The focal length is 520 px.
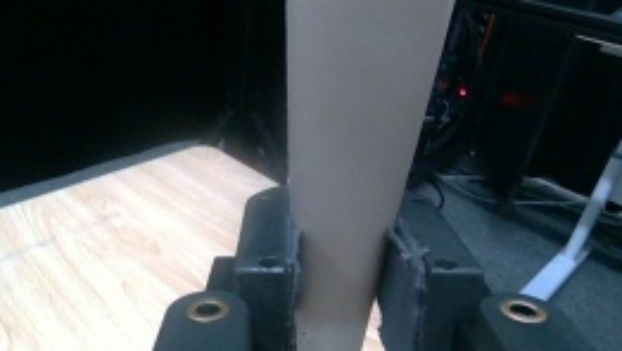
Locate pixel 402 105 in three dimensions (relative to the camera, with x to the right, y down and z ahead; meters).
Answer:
(0.013, -0.010, 0.073)

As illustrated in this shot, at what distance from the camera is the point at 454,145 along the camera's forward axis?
6.857 ft

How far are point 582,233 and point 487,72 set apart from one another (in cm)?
75.6

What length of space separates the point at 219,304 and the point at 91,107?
5.144 ft

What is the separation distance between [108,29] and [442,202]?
1224 mm

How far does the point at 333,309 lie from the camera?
0.092m

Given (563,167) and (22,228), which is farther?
(563,167)

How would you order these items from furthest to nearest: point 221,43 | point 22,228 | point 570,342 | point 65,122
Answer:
point 221,43, point 65,122, point 22,228, point 570,342

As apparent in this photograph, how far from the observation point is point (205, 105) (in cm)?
180.0

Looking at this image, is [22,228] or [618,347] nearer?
[22,228]

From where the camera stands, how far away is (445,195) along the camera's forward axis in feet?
6.291

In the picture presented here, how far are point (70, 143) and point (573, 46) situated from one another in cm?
145.2

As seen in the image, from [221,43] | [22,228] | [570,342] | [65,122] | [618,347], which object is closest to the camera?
[570,342]

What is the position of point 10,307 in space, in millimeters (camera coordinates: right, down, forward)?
(-246, 108, 403)

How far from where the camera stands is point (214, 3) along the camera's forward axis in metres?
1.659

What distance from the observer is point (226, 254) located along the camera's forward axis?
1.656 feet

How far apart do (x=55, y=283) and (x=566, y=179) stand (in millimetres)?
1986

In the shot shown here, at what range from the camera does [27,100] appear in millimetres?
1345

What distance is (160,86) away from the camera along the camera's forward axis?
1633 millimetres

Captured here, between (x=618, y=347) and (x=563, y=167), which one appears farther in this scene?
(x=563, y=167)

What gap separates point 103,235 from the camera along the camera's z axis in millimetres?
502

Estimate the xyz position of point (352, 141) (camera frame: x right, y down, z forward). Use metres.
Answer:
(0.006, -0.005, 0.076)

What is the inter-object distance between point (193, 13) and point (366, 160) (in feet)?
5.439
